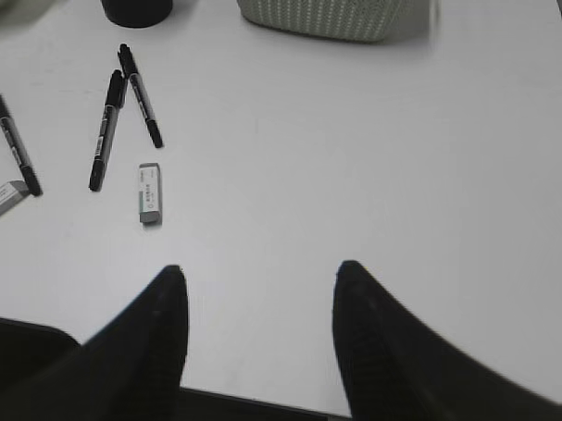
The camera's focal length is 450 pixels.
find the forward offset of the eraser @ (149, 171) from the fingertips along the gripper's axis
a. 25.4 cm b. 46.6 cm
a.
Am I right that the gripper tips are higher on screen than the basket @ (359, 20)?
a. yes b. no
b.
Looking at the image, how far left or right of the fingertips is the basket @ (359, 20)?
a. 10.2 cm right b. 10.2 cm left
a.
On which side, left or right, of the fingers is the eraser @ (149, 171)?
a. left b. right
a.
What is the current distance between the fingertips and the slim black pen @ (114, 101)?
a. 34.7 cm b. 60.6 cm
a.
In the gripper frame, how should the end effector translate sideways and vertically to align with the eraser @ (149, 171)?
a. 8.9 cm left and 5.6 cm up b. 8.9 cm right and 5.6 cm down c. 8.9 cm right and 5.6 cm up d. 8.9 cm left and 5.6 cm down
d.
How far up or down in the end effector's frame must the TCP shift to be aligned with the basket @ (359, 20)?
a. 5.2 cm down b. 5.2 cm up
b.
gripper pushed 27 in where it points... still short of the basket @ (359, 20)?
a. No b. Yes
a.
